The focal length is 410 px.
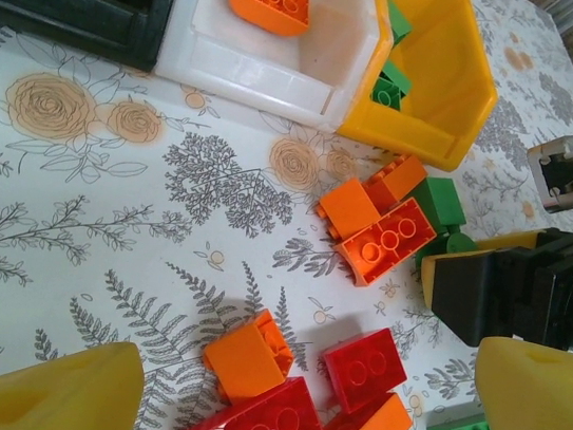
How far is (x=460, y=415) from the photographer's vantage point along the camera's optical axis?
281 millimetres

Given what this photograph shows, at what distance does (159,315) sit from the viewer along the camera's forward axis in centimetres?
20.7

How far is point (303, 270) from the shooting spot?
25.8cm

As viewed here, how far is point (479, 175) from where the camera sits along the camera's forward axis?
1.318 feet

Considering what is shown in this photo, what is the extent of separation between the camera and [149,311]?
0.205 metres

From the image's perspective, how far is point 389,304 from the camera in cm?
28.5

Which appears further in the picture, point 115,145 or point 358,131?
point 358,131

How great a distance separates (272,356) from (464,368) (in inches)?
7.03

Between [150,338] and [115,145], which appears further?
[115,145]

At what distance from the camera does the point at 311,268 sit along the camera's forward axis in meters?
0.262

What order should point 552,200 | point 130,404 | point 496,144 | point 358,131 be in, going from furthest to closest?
point 496,144
point 358,131
point 552,200
point 130,404

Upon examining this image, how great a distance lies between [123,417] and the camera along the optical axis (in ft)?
0.289

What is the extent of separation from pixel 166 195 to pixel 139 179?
0.054ft

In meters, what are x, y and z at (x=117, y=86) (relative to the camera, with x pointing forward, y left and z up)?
(0.238, 0.097, 0.074)

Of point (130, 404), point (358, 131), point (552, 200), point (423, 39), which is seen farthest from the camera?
point (423, 39)

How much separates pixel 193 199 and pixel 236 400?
0.359 feet

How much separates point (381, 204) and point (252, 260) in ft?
0.331

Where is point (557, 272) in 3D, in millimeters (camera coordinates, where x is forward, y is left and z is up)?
(205, -140, -29)

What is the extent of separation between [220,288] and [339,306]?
0.080 m

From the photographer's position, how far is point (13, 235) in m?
0.187

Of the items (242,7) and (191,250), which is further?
(242,7)

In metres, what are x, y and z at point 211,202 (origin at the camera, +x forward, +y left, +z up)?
(0.243, 0.044, 0.008)

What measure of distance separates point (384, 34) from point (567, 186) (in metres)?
0.139
